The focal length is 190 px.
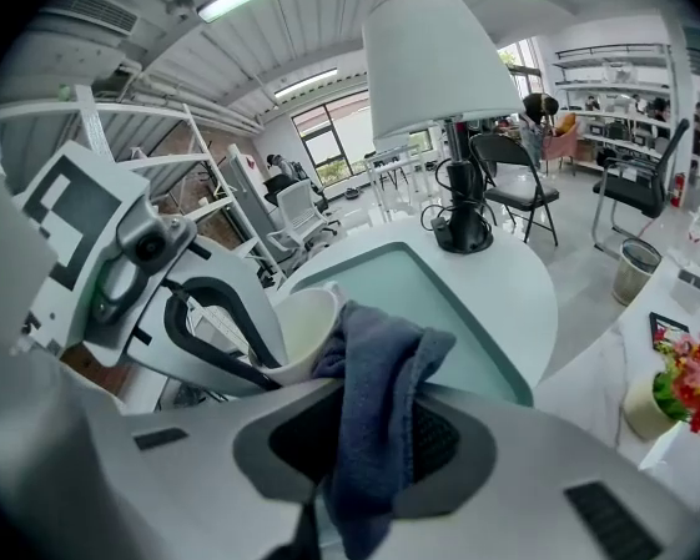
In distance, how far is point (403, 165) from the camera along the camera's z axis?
7.826 feet

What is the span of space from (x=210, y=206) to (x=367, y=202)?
281.1cm

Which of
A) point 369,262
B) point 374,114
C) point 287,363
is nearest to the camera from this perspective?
point 287,363

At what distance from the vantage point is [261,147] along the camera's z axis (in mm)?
3751

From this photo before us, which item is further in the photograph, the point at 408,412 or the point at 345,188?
the point at 345,188

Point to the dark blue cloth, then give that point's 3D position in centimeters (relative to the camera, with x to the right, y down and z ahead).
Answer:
[377, 387], at (1.2, 4.9, 7.8)

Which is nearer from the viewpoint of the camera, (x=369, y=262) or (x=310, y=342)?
(x=310, y=342)

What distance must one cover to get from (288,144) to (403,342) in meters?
5.08

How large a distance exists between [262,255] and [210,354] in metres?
2.00

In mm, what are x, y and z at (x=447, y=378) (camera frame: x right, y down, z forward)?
(87, 89, 145)

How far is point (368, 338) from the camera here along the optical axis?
9.6 cm

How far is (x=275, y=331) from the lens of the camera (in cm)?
12.5

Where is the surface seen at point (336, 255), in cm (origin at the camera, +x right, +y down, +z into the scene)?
(-3.2, -5.8, 44.0)

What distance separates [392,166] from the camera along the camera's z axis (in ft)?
7.88

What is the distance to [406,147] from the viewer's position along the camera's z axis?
6.699 ft

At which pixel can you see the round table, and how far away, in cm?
[508, 296], 17.9 cm

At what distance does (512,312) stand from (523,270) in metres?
0.08

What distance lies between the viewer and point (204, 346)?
0.323 ft

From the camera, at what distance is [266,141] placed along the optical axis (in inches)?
145.75
